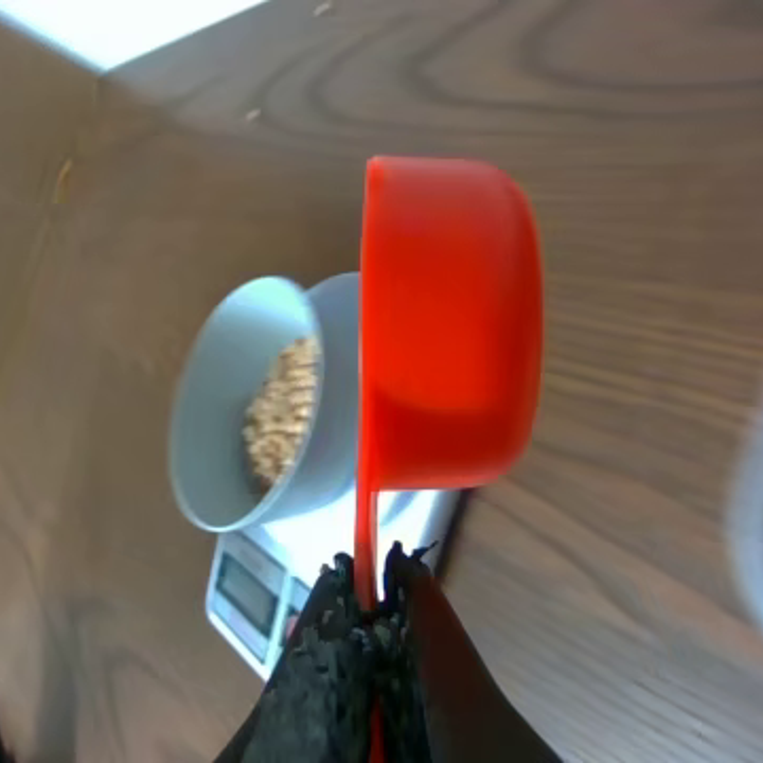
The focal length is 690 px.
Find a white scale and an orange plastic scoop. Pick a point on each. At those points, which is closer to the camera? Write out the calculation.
White scale: pixel (270, 558), depth ≈ 37.5 cm
Orange plastic scoop: pixel (450, 314), depth ≈ 10.0 cm
Comparison: 10.0 < 37.5
Answer: orange plastic scoop
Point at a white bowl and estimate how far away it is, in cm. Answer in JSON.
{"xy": [270, 314], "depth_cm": 34.7}
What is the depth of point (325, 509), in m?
0.316
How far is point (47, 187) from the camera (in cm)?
97.8
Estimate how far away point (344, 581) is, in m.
0.091
